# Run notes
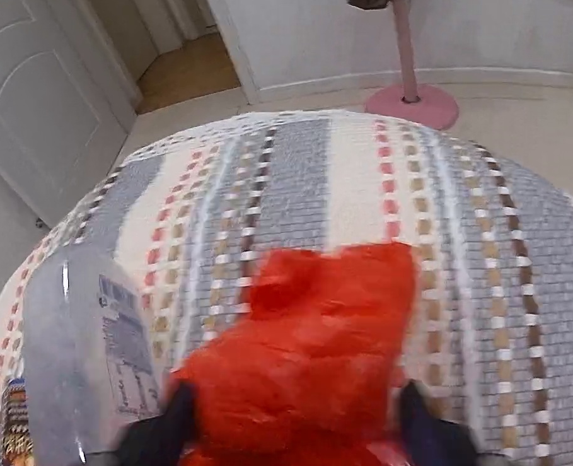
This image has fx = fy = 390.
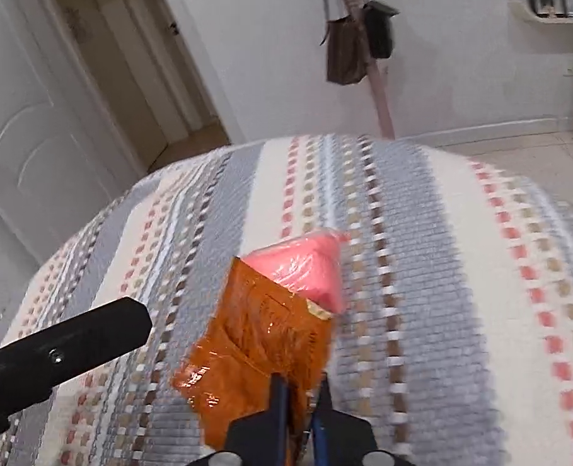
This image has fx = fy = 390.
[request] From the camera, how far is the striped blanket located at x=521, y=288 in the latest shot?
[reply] 14.9 centimeters
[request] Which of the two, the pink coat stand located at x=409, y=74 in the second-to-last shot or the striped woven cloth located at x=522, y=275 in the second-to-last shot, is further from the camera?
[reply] the pink coat stand
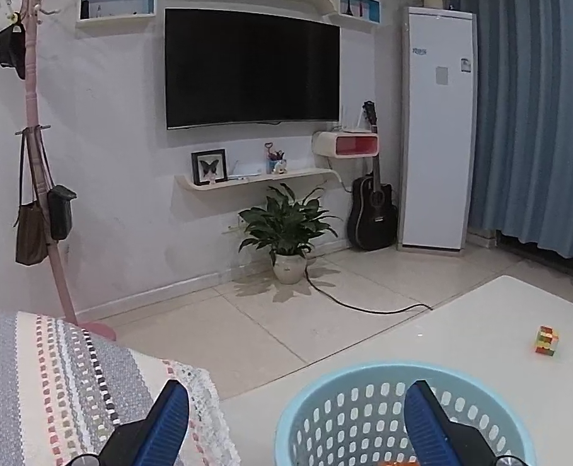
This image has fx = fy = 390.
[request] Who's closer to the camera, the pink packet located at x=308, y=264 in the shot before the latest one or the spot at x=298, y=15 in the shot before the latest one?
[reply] the pink packet located at x=308, y=264 in the shot before the latest one
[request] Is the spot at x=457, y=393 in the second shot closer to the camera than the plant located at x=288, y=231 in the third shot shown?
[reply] yep
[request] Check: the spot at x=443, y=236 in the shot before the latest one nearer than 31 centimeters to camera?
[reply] yep
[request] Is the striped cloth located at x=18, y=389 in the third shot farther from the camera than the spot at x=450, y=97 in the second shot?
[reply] nope
